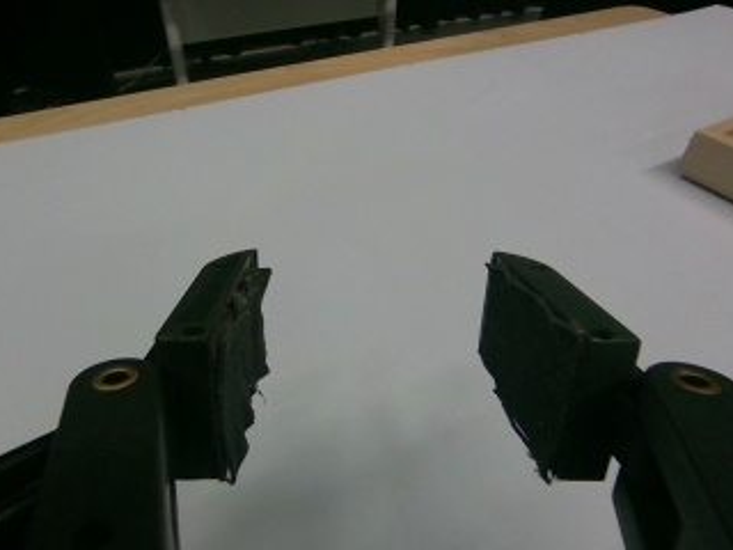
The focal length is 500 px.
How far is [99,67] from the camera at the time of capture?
1.456 m

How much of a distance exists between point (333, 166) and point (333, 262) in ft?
0.300

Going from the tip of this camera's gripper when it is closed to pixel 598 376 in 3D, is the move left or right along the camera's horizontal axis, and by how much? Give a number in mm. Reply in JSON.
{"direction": "right", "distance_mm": 34}

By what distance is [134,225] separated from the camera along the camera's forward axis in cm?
26.3

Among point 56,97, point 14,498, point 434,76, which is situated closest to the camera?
point 14,498

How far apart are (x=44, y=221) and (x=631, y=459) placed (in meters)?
0.294

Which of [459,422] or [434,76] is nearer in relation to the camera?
[459,422]

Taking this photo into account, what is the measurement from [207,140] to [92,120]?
0.132 metres

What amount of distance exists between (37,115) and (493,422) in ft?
1.410

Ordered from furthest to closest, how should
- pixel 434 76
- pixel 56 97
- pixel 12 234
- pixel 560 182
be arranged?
pixel 56 97
pixel 434 76
pixel 560 182
pixel 12 234

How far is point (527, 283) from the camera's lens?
0.093m

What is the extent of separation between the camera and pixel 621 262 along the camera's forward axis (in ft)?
0.840

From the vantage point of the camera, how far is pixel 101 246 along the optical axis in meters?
0.249

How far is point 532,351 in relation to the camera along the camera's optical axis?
0.089 meters

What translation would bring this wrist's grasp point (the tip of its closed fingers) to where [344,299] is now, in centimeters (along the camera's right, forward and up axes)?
(-1.1, 11.5, -0.3)

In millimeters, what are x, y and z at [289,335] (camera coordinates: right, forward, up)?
(-33, 212, -26)

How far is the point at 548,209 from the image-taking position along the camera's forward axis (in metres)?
0.287

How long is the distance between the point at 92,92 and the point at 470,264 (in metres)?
1.696

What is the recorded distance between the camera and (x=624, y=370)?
0.077 metres

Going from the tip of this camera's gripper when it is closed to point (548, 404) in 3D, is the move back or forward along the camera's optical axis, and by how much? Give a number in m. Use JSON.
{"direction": "back", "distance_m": 0.030}

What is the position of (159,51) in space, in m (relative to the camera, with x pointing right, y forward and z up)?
(-0.772, 1.788, 0.832)

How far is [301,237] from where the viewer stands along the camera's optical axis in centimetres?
26.0

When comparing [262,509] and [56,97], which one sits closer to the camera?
[262,509]

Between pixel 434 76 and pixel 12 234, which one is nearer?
pixel 12 234

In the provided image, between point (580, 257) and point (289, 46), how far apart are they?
2027 millimetres

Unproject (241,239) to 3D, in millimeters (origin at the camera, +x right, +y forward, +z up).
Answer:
(-66, 258, 19)

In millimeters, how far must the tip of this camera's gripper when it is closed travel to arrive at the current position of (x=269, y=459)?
87
